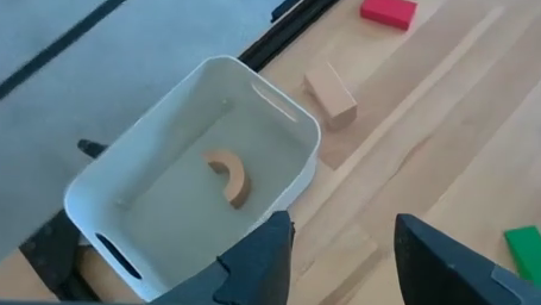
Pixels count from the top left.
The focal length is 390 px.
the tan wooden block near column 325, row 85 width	3.1 cm
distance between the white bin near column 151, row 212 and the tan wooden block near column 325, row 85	22.0 cm
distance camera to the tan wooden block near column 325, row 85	40.1 cm
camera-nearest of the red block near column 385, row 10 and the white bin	the white bin
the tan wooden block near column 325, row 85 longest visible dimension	6.9 cm
